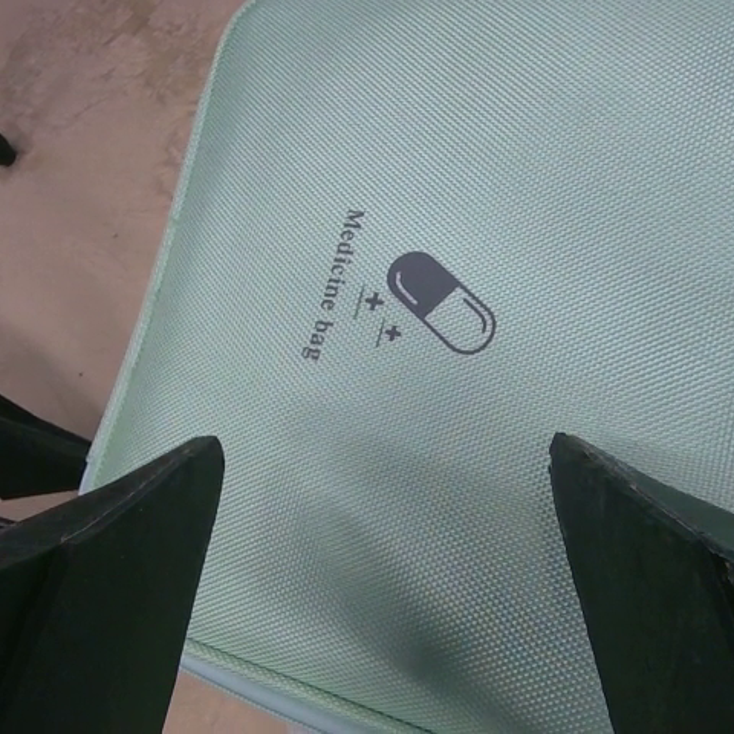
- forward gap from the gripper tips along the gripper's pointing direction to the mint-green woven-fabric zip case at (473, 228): 7 cm
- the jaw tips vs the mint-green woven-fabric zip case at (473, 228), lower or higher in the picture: lower
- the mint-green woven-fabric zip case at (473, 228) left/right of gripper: right
